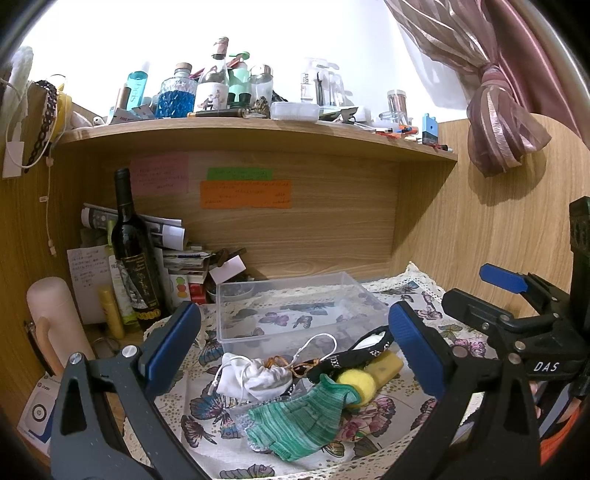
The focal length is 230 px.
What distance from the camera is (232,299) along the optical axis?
0.427 metres

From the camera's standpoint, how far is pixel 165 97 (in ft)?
0.884

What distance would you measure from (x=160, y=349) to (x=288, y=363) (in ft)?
0.828

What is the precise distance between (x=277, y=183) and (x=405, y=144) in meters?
0.288

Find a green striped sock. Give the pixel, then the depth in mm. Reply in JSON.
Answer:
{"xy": [298, 421], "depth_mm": 175}

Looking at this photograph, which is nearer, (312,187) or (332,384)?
(332,384)

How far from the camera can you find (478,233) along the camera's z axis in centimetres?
35.6

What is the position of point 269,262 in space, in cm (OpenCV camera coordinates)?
(-6.3, 5.1, 54.0)

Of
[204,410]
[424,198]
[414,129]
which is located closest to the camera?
[204,410]

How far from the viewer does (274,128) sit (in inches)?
11.32

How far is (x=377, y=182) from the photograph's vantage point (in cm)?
57.1

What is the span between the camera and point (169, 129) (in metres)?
0.250

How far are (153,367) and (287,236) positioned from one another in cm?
48.4

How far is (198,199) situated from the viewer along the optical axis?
46.4 cm

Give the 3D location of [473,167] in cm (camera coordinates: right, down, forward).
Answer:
(37.6, -15.6, 35.0)

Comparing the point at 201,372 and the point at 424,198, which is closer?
the point at 201,372

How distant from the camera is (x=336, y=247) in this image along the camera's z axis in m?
0.584

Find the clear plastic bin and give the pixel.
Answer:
(295, 309)

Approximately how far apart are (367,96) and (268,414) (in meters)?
0.679
